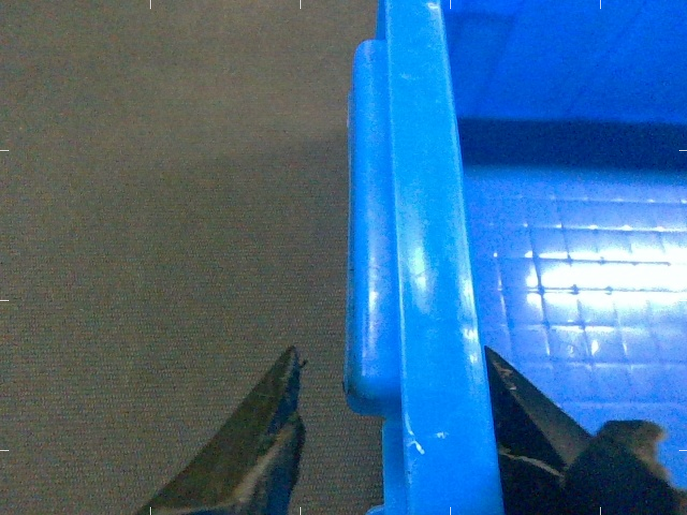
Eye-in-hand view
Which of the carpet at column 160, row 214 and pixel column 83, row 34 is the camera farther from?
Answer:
pixel column 83, row 34
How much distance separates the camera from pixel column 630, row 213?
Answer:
27.8 cm
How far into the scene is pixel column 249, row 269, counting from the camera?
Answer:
25.1 cm
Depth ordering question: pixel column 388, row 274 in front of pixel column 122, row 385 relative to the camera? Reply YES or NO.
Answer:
YES
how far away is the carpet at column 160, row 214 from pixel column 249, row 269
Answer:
6.8 cm
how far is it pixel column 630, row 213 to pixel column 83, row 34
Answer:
41.4 cm
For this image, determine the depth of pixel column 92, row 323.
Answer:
23.4 cm
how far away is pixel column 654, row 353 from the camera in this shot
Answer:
23.9 cm
